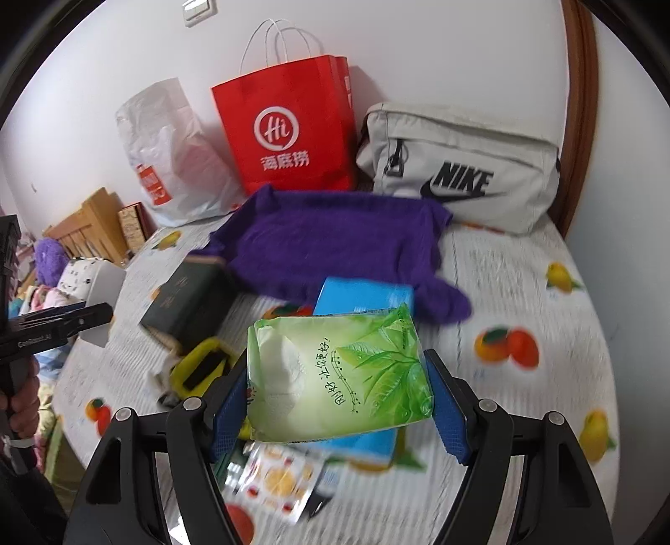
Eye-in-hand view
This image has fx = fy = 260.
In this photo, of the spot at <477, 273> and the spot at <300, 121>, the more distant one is the spot at <300, 121>.
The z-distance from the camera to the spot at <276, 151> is 41 cm.
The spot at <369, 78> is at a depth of 38 cm.
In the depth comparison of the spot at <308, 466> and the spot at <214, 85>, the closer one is the spot at <308, 466>.
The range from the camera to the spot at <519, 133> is 27 cm.
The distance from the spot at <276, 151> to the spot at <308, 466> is 47 cm.
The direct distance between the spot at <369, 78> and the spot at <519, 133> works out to 30 cm.
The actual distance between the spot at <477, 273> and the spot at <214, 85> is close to 66 cm.
